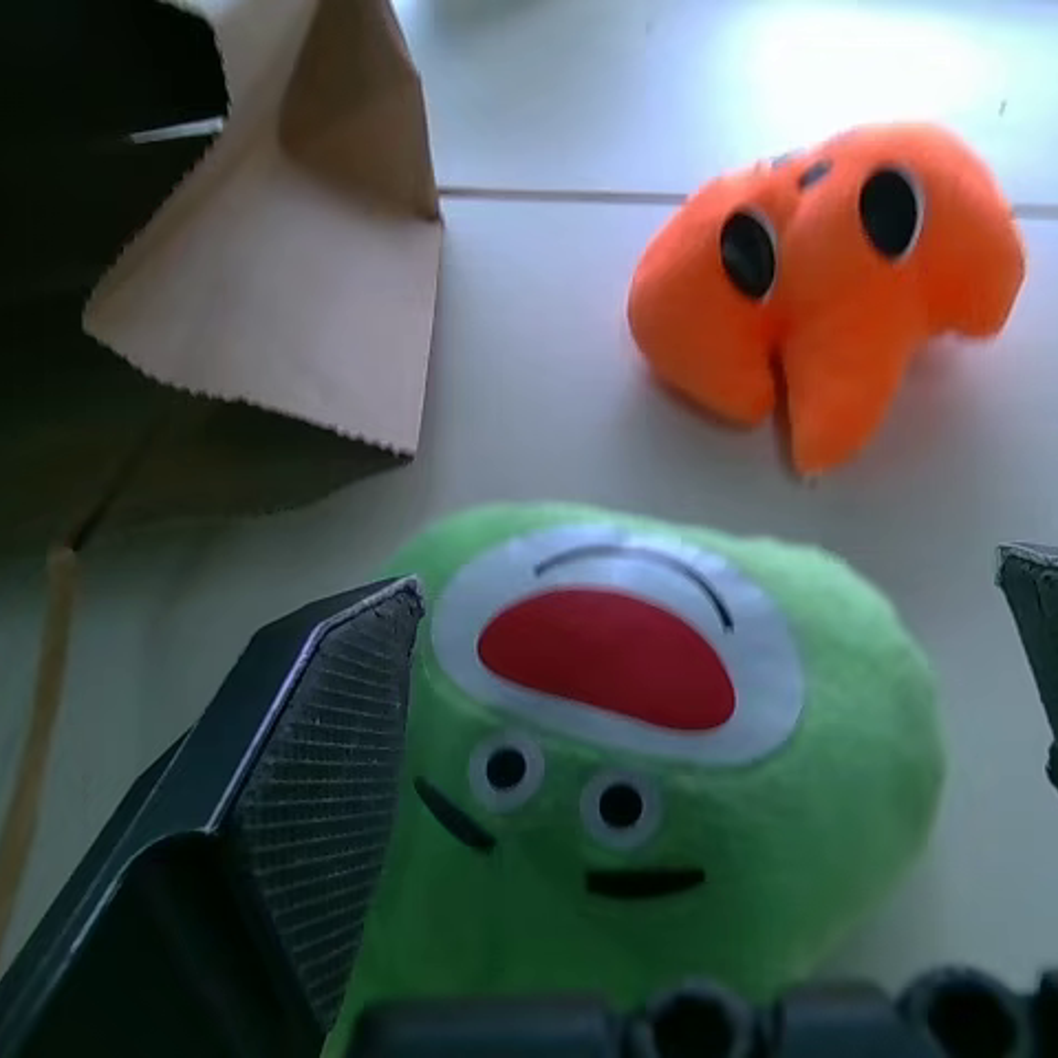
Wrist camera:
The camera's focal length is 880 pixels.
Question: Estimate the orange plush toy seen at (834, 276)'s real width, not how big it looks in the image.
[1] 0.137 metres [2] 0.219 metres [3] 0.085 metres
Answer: 3

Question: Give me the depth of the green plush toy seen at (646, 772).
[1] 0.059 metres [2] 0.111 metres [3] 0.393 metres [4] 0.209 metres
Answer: 2

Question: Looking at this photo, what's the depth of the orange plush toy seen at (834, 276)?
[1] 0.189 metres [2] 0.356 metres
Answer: 1

